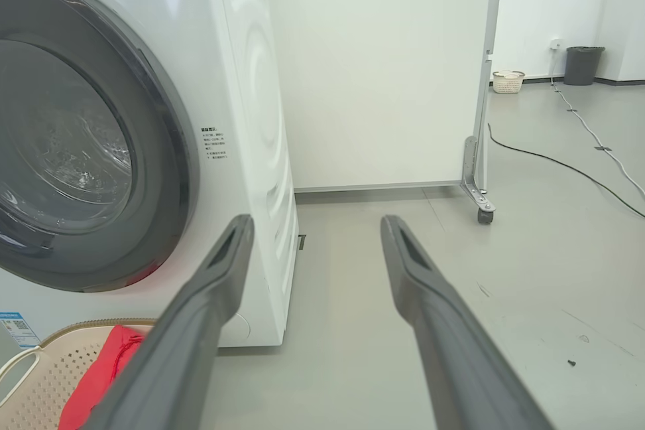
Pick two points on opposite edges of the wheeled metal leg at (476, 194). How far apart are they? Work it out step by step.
Real size ~ 27.1 cm
Edge pixels: (464, 144), (484, 223)
Size in the image = sqrt((484 - 464)**2 + (223 - 144)**2) = 81 px
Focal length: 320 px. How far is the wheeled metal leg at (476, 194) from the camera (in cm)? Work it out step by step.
Depth = focal length * real size / size in the image = 320 * 27.1 / 81 = 107.1 cm
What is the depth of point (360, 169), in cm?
112.5
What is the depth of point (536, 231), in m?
0.921
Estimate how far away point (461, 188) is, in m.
1.130
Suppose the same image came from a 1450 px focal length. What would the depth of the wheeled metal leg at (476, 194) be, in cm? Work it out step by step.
Depth = focal length * real size / size in the image = 1450 * 27.1 / 81 = 485.1 cm
